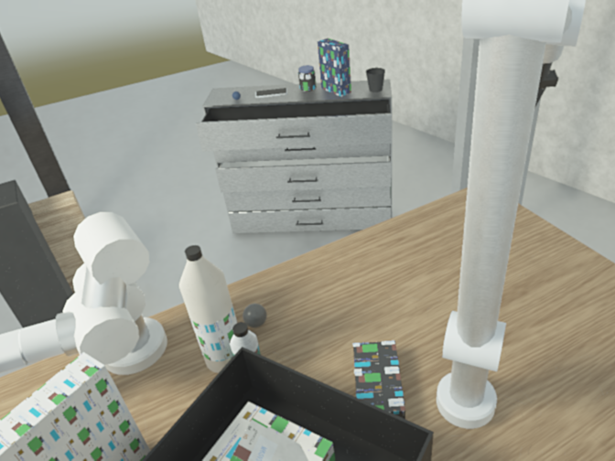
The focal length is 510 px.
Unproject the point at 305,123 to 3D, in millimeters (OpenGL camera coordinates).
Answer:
(-8, 464, -2241)

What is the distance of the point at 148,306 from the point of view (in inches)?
97.10

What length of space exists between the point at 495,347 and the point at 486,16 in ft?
1.814

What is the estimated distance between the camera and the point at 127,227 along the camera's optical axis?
3.470ft

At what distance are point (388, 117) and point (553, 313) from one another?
1.250 m

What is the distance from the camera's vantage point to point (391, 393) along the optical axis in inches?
39.13

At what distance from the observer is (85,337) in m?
0.972

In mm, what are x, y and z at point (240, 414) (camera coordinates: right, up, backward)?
(-124, -343, -966)

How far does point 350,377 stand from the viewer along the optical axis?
3.549 feet

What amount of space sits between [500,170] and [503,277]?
0.211 metres

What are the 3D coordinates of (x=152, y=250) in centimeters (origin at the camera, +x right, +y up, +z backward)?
(-83.1, -10.5, -281.7)

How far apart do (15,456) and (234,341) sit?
1.361 feet

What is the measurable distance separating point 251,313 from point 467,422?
0.520 metres

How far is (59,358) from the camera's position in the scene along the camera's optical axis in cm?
121.5

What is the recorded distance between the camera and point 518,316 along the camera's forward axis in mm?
1163

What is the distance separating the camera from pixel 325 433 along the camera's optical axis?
0.983 meters

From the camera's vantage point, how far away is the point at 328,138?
2274 millimetres

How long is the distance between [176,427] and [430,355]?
537 mm
